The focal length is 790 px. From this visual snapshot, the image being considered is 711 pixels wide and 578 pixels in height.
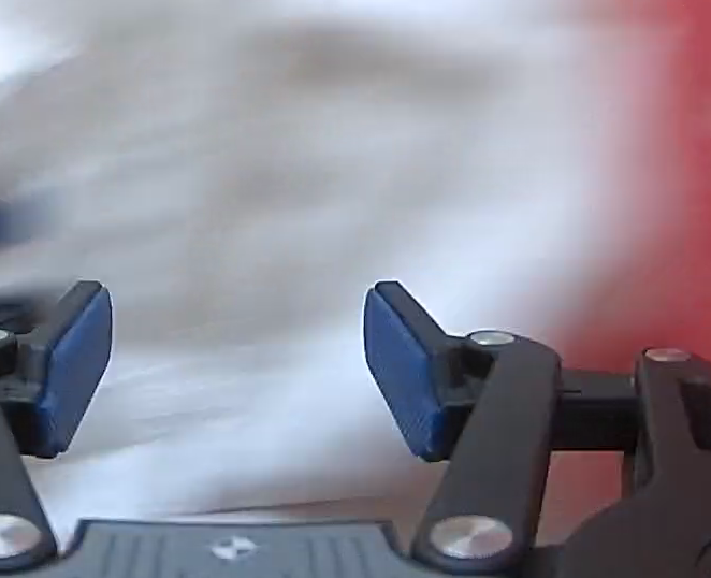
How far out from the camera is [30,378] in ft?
0.316

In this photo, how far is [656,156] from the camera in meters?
0.219

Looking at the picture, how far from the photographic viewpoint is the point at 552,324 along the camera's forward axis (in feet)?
0.754

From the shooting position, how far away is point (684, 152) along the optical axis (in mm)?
215

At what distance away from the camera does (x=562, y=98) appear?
0.769ft

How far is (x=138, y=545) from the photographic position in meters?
0.061

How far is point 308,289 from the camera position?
0.272 metres

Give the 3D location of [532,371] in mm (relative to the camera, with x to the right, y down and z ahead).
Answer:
(21, 10, 96)

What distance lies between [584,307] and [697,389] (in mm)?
137

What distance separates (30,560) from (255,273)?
0.230 metres

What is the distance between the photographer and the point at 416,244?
254mm

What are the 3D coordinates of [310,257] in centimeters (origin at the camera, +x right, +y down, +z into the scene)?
(-1.5, -1.1, 27.4)

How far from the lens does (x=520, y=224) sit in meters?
0.238

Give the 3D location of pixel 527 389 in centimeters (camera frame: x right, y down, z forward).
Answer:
(2.0, 1.2, 9.2)

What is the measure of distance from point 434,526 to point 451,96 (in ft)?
0.674
